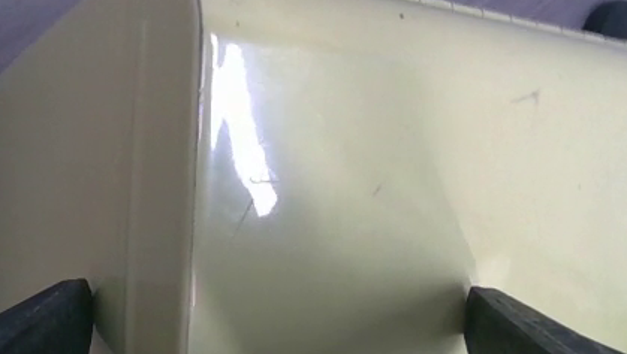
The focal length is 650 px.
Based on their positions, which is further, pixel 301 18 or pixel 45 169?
pixel 45 169

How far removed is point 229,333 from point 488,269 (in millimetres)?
65

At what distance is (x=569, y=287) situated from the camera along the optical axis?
16.5 centimetres

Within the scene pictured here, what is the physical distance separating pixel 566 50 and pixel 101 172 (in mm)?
111

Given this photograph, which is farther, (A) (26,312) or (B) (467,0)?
(B) (467,0)

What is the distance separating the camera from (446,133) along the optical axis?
133mm

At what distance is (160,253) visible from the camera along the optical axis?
0.112 meters

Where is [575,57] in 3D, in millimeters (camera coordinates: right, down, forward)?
(62, -28, 157)

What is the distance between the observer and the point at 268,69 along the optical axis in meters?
0.108

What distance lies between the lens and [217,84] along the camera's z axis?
10.3 cm

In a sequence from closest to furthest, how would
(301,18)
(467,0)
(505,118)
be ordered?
(301,18) → (505,118) → (467,0)

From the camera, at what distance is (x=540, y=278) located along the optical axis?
158 mm

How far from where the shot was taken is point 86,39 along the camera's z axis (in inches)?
5.92

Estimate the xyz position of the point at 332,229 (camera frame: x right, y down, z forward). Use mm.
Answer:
(3, 10, 120)

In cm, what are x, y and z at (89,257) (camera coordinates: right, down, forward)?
(-5.1, 1.8, 14.4)

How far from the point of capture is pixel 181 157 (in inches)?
4.15

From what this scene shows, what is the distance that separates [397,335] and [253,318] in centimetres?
3.5

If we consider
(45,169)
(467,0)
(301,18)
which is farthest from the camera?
(467,0)

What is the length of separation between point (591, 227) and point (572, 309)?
22 mm

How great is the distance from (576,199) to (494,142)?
35 millimetres

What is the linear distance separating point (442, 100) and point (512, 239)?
0.040 metres

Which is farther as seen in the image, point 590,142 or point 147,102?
point 590,142

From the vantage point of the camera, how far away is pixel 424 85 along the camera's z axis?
0.419 ft
